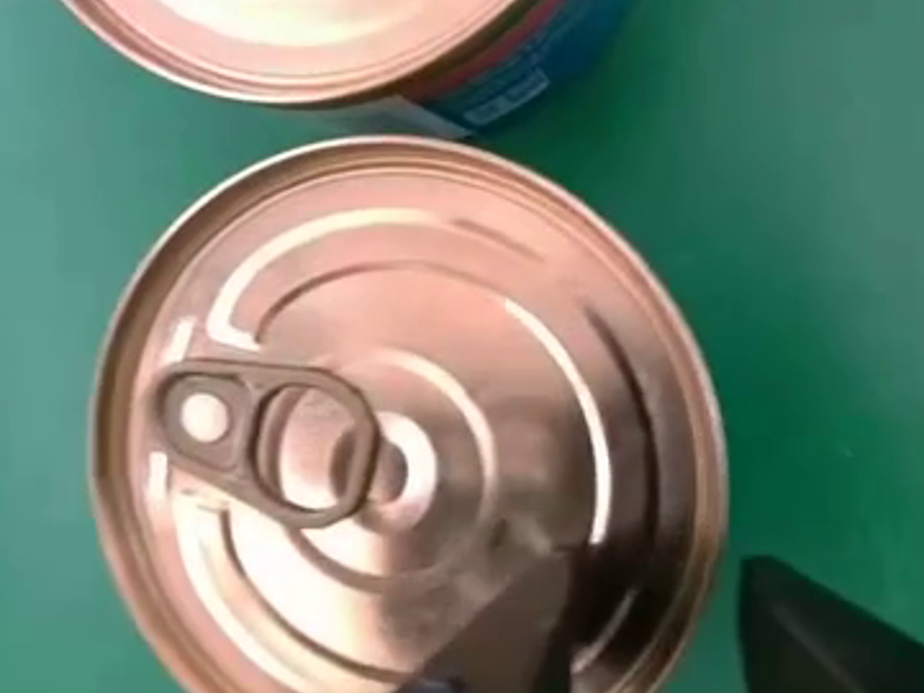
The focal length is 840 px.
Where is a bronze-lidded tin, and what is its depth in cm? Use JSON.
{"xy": [409, 447], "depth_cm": 10.1}
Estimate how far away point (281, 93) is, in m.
0.10
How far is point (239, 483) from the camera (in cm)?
10.0
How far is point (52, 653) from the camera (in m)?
0.16
